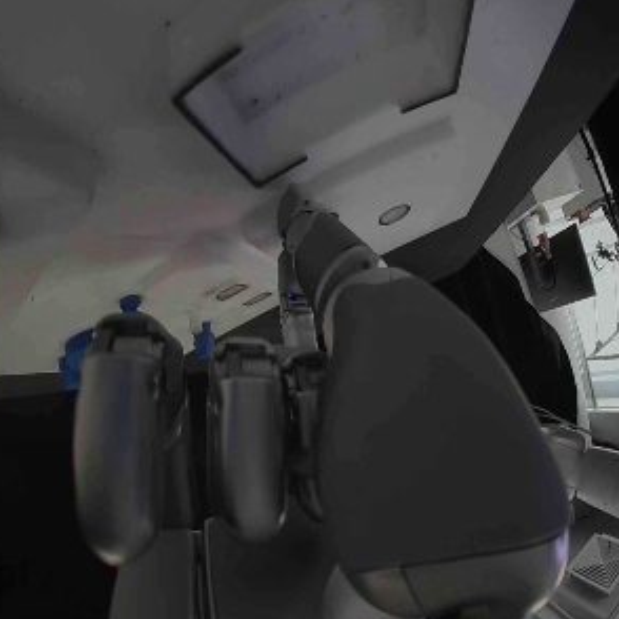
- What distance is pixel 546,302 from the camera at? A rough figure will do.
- 129 cm
